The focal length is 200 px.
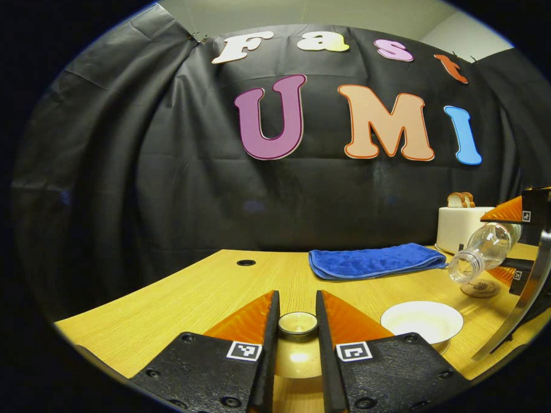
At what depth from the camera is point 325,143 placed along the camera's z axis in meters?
0.563

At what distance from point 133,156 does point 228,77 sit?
507 mm

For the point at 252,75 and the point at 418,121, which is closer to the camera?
the point at 418,121

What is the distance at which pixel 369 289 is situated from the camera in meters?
0.299

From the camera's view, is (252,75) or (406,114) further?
(252,75)

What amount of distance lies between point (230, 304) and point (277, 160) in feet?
1.585

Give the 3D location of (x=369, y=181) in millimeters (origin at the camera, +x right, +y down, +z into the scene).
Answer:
(284, -87, 549)

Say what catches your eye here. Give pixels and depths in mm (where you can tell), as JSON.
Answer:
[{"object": "teacup lid", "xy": [298, 346]}, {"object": "round coaster", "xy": [481, 288]}, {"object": "white toaster", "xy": [461, 227], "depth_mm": 341}, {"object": "water bottle", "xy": [482, 252]}, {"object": "counter", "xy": [182, 296], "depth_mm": 278}, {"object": "open teacup", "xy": [422, 320], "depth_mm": 152}]

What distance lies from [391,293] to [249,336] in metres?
0.298

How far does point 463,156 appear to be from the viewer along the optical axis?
0.436 metres

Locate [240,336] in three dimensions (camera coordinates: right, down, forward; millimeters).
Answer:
(-20, 72, 76)

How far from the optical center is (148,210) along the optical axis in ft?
1.896

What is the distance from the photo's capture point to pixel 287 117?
0.540 meters

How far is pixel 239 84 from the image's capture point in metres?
0.622

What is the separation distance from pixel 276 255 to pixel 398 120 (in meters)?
0.636

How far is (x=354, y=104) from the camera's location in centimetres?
52.2

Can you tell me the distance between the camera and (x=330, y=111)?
0.548 metres
